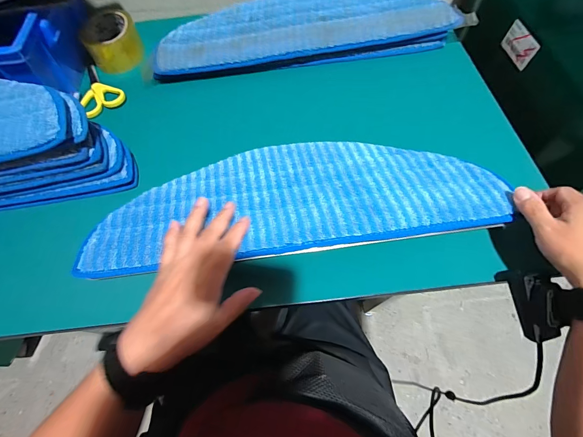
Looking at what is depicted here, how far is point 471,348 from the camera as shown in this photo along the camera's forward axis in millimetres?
1021

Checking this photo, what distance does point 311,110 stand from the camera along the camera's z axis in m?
0.700

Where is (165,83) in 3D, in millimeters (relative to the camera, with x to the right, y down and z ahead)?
(-232, -249, 527)

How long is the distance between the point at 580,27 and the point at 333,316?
0.623 metres

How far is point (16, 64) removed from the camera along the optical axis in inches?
14.69

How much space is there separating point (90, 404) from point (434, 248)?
419mm

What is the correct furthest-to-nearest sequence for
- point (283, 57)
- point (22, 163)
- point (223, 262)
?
point (283, 57)
point (22, 163)
point (223, 262)

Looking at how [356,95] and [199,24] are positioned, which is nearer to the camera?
[199,24]

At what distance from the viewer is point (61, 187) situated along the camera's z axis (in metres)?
0.387

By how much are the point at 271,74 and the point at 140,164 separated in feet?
1.109

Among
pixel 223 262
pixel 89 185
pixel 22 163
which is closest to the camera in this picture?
pixel 223 262

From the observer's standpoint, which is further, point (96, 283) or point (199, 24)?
point (96, 283)

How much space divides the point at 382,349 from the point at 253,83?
2.923ft

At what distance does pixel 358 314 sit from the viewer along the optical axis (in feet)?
3.414

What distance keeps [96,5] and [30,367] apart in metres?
1.120

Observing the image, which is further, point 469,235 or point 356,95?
point 356,95

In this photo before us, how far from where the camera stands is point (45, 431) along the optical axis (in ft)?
0.818

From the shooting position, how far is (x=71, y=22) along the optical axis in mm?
486

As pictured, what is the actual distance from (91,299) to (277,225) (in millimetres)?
834

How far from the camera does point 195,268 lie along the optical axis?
0.270 metres

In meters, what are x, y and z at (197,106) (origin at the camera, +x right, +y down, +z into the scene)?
(-0.193, -0.231, 0.594)

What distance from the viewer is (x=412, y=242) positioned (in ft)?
1.408

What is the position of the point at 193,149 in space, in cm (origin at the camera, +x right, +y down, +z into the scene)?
(-21.0, -15.0, 62.3)
